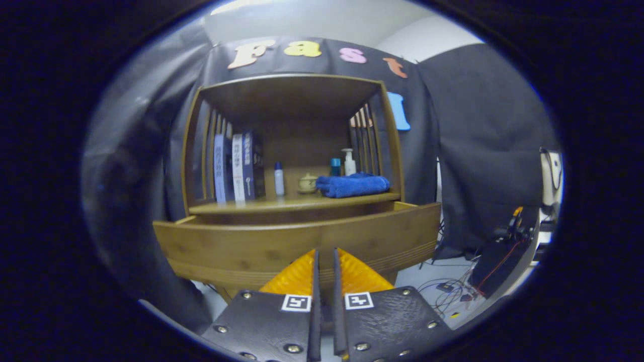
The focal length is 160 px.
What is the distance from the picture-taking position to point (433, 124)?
3.033 ft

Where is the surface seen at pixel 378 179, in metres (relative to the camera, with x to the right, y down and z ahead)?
(0.147, -0.026, 0.443)

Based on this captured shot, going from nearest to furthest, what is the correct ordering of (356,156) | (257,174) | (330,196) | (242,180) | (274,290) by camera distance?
(274,290)
(330,196)
(242,180)
(257,174)
(356,156)

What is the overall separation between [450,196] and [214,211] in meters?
1.344

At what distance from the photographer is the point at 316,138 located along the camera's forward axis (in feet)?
2.326

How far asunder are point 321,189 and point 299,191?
0.143 meters

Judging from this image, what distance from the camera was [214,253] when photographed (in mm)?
131

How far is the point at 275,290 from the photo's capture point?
7.3 cm

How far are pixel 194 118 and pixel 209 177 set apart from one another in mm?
222

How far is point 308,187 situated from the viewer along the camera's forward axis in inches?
23.03

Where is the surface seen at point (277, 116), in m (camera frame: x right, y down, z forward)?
(-0.197, -0.342, 0.609)

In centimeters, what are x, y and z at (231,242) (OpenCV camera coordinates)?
(-9.1, 6.1, 13.4)

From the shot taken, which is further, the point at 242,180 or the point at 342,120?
the point at 342,120

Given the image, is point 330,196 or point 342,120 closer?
point 330,196

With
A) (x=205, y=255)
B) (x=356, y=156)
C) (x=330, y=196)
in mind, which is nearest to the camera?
(x=205, y=255)

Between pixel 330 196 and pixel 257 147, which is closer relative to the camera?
pixel 330 196

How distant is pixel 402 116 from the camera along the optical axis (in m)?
0.846

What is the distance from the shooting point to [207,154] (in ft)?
1.311

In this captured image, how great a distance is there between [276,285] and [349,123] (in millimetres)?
758

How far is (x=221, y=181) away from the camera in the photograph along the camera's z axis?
1.477 ft

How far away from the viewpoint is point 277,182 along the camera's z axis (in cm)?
57.7

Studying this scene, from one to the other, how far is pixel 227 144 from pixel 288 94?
282 millimetres

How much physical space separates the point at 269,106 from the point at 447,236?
58.68 inches
